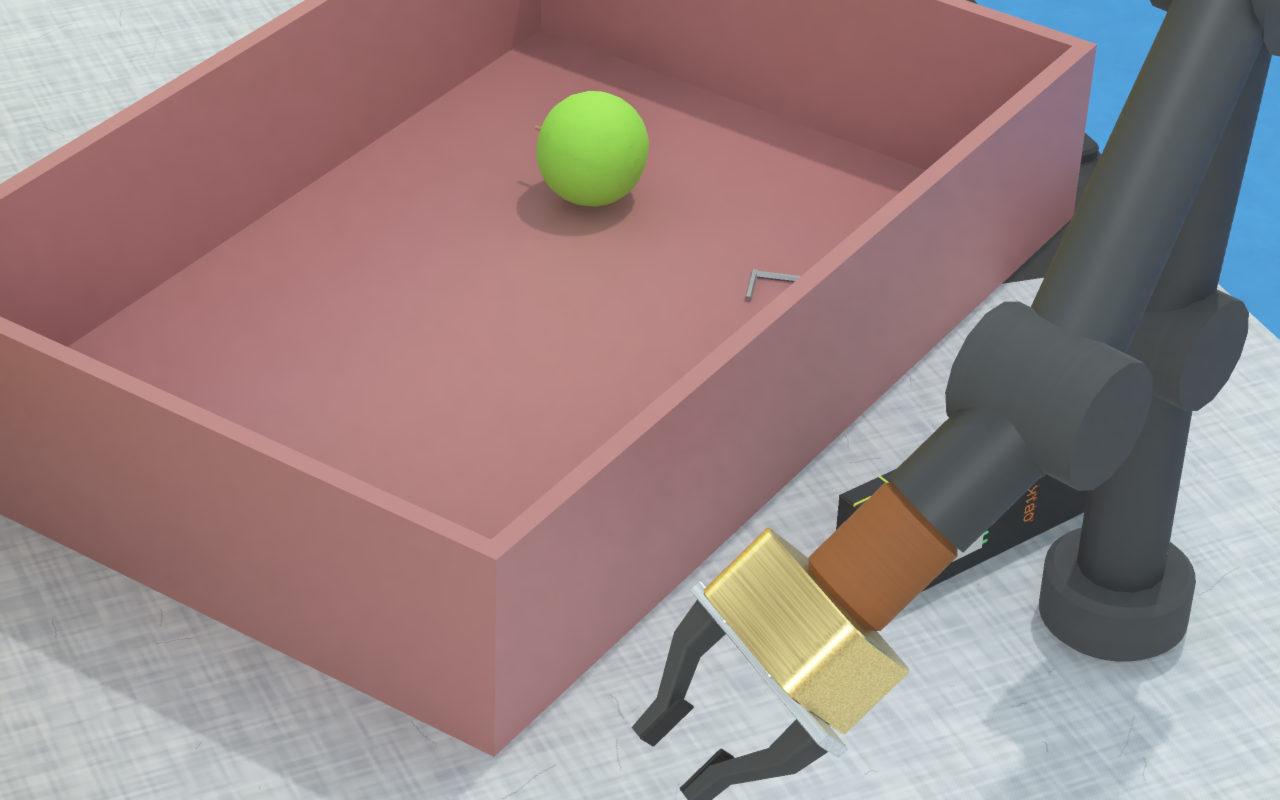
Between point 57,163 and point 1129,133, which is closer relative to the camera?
point 1129,133

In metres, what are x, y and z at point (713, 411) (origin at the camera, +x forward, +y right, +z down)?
(1.549, 0.037, 0.006)

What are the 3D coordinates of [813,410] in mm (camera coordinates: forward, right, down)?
(1656, 93, 6)

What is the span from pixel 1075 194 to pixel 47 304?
61.8cm

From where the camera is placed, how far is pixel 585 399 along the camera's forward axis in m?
1.712

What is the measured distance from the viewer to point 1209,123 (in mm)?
1322

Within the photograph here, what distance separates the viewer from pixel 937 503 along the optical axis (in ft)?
4.114

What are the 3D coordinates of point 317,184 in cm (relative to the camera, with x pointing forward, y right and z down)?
(188.4, -19.6, -13.1)

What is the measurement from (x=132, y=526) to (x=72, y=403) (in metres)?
0.070

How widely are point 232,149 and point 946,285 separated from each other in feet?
1.379

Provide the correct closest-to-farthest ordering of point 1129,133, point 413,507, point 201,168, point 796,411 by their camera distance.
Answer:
point 1129,133 → point 413,507 → point 796,411 → point 201,168

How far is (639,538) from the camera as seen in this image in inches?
60.19

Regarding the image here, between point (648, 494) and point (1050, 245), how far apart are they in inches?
17.44

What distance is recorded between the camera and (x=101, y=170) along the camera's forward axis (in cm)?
170.4

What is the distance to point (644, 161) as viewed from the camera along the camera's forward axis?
73.16 inches

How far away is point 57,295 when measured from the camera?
1.711 metres

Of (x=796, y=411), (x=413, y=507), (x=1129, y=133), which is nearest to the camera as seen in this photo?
(x=1129, y=133)

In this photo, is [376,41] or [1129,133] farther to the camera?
[376,41]

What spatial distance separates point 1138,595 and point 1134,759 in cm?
8.9

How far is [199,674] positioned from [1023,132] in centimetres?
57.8

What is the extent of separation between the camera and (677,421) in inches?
59.77

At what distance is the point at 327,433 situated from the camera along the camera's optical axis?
1.678m
